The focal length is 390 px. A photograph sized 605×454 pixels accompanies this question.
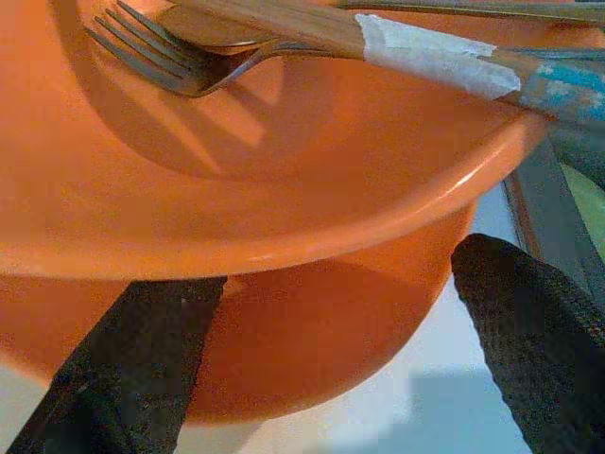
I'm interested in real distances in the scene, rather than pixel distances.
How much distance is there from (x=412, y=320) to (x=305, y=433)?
0.04m

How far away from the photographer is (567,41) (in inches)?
3.19

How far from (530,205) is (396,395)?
11.0cm

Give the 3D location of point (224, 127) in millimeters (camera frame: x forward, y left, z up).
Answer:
(137, 29, 37)

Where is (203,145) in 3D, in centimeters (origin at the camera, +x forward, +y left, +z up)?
(13.0, 3.5, 2.9)

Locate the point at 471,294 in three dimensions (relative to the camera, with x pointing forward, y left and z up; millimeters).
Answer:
(92, -40, -16)

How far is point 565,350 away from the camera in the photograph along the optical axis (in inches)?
2.41

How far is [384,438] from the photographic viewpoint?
11.1cm

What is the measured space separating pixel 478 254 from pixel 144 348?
0.07 metres

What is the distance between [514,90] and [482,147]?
1.0cm

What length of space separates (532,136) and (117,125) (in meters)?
0.11

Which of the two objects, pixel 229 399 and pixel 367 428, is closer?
pixel 229 399

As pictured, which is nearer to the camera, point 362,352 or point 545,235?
point 362,352

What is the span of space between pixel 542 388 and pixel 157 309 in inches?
2.68

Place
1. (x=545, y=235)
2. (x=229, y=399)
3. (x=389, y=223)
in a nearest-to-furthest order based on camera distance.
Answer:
(x=389, y=223) < (x=229, y=399) < (x=545, y=235)

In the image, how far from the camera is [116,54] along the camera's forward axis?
129 mm

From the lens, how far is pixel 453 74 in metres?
0.06

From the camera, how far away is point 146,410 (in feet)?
0.21

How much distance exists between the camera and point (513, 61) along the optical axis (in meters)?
0.06

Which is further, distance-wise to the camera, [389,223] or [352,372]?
[352,372]

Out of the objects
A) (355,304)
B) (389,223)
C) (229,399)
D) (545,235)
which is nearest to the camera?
(389,223)

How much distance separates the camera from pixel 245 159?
0.13 m

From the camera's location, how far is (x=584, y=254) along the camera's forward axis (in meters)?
0.16
